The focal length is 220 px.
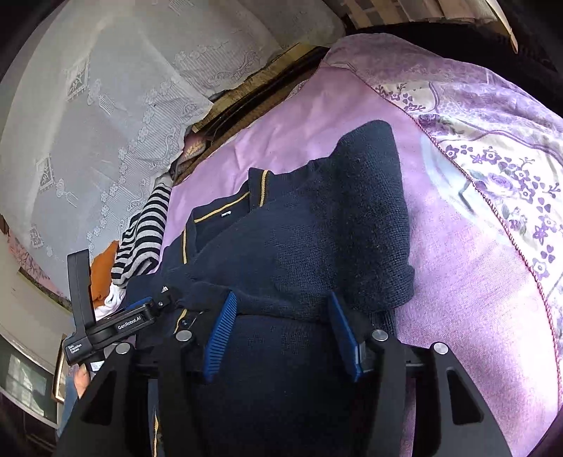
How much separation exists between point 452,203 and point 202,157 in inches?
24.95

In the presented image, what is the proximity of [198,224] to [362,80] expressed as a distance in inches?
12.65

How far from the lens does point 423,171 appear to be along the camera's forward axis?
0.411ft

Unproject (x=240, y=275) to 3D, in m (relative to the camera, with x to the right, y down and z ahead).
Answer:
(-0.034, 0.028, 0.168)

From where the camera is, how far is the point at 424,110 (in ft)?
0.50

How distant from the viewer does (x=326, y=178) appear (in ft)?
0.53

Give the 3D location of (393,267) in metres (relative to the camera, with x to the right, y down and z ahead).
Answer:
(0.052, 0.013, 0.092)

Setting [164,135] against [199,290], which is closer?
[199,290]

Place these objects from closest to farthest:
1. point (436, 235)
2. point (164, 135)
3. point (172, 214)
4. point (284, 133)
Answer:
1. point (436, 235)
2. point (284, 133)
3. point (172, 214)
4. point (164, 135)

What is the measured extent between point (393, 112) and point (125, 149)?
2.442ft

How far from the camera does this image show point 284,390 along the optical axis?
92 mm

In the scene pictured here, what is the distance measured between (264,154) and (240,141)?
0.08 m

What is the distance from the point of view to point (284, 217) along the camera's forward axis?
17.7 centimetres

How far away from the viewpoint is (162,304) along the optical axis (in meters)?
0.20

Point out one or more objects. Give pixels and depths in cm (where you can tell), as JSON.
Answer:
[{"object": "floral purple quilt", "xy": [493, 148]}, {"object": "cardigan", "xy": [317, 246], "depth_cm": 13.9}]

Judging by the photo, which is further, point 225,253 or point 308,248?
point 225,253

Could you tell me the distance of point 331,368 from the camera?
89 millimetres

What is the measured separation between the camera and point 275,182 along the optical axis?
0.738 feet
